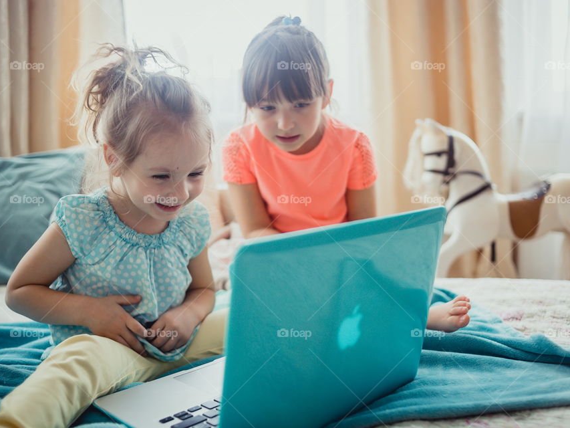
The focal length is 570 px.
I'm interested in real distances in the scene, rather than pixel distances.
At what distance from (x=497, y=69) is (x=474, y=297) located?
1.25 meters

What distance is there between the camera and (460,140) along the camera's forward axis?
6.29 feet

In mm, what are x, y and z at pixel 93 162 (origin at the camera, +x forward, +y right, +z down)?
(1106, -374, -100)

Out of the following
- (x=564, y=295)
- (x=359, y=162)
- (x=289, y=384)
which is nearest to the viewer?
(x=289, y=384)

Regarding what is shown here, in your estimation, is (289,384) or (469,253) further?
(469,253)

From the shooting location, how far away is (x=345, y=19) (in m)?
2.28

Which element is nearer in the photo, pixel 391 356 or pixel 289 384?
pixel 289 384

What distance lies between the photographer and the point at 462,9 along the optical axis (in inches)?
87.9

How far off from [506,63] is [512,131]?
27 cm

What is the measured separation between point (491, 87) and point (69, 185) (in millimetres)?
1596

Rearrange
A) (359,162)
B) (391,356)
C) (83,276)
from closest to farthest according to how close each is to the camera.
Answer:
(391,356)
(83,276)
(359,162)

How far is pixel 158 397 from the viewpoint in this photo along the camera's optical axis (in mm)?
807

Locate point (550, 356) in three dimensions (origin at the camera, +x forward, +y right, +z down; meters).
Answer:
(0.93, 0.43, 0.23)

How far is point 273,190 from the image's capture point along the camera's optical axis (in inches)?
61.5

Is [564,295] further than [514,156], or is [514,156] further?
[514,156]

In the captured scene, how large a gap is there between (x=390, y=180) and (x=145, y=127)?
5.18ft

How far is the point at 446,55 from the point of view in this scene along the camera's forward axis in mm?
2299

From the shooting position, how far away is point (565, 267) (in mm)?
2077

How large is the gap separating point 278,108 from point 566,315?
0.75 metres

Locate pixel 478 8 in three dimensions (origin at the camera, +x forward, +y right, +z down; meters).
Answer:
(2.17, 0.74, -0.79)

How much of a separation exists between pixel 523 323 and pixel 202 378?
2.09ft

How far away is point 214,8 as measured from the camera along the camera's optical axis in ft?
7.06

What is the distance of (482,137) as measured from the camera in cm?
225
